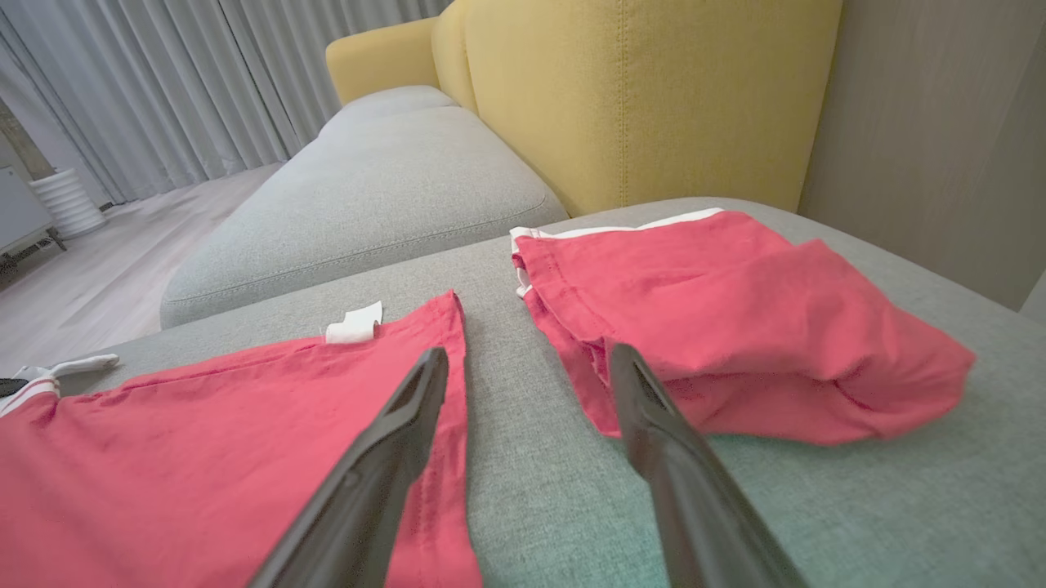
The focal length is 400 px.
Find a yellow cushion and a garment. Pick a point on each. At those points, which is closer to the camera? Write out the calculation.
Yellow cushion: pixel (379, 60), depth ~ 224.9 cm
Garment: pixel (782, 349), depth ~ 13.5 cm
Compare the depths: 13.5 < 224.9
Answer: garment
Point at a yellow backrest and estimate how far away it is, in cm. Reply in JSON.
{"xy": [651, 96], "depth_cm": 44.4}
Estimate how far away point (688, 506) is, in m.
0.07
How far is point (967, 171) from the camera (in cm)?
39.3
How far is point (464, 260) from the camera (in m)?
0.33
